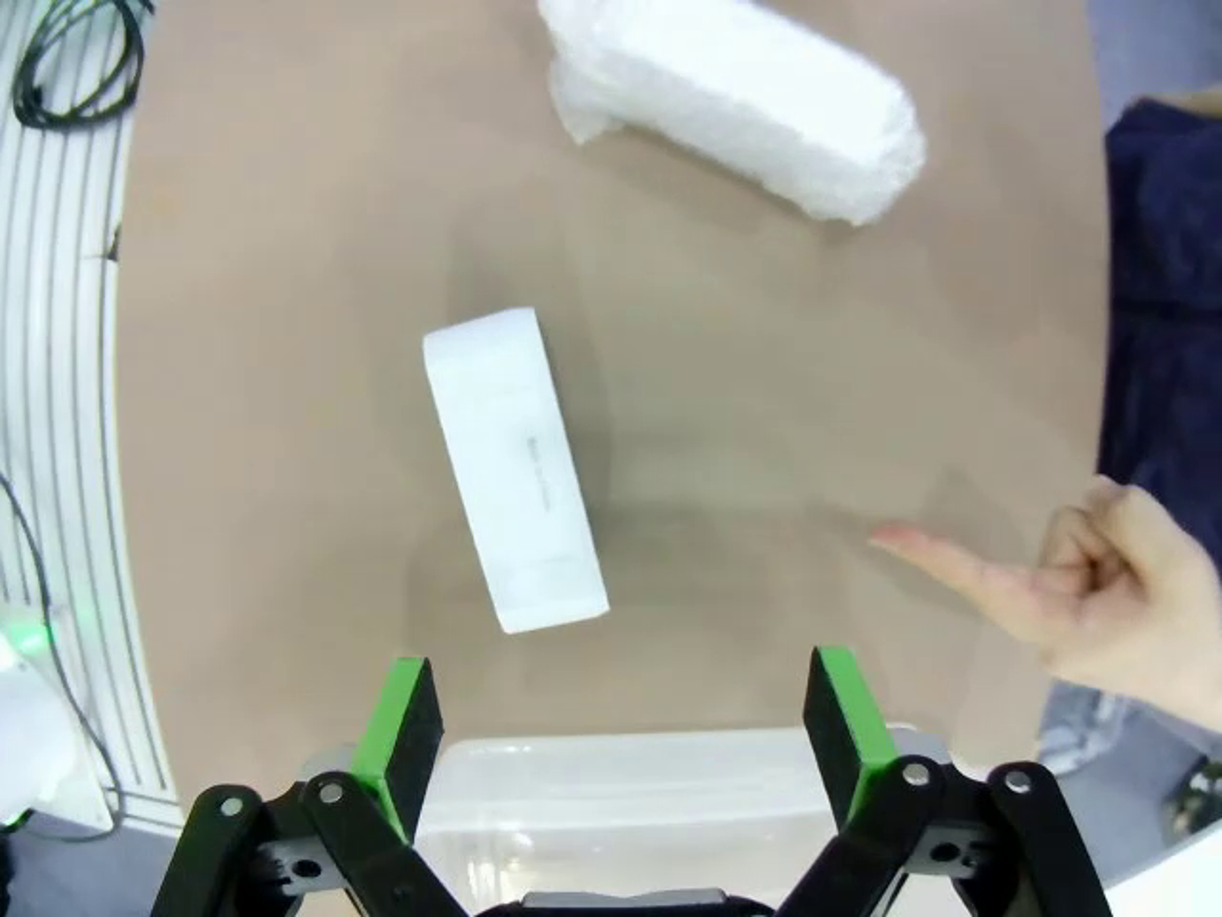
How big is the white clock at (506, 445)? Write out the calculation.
Physical size ≈ 13.1 cm
Edges: (475, 319), (552, 625)
Apparent size = √((552 − 475)² + (625 − 319)²) = 316 px
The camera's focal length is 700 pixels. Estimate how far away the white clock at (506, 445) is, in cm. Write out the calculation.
Depth = focal length × physical size ÷ apparent size = 700 × 13.1 ÷ 316 = 29.0 cm
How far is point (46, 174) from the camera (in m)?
0.401
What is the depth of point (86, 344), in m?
0.434
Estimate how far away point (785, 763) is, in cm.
33.2
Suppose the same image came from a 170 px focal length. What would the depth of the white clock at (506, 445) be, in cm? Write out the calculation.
Depth = focal length × physical size ÷ apparent size = 170 × 13.1 ÷ 316 = 7.0 cm
